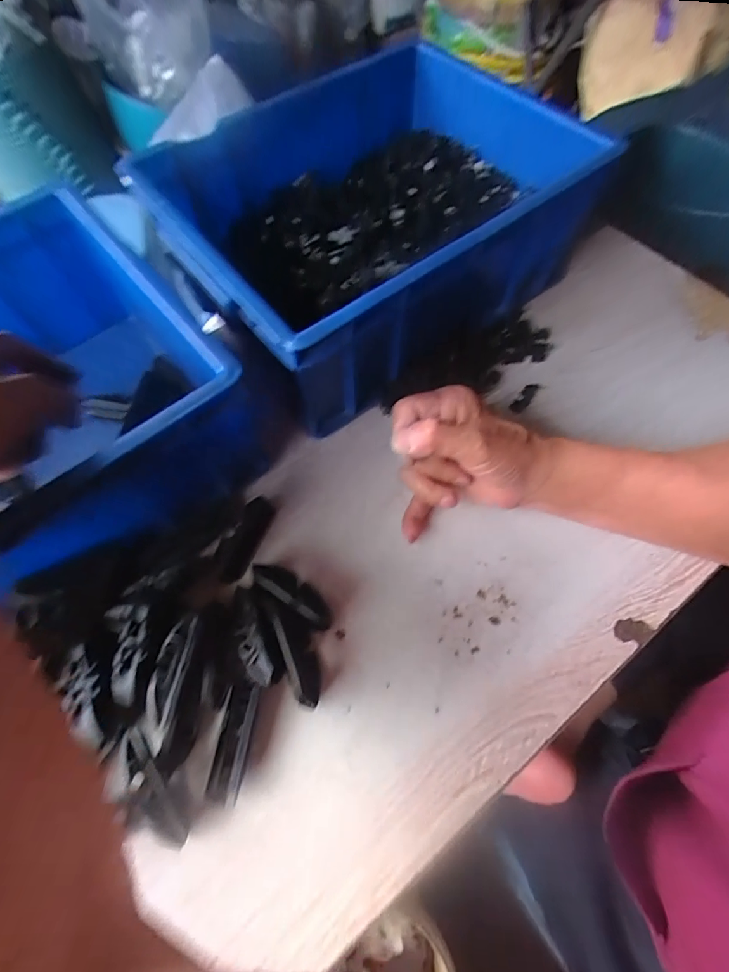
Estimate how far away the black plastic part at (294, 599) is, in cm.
32.5
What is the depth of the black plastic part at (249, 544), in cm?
34.9
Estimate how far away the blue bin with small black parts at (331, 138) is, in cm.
40.5
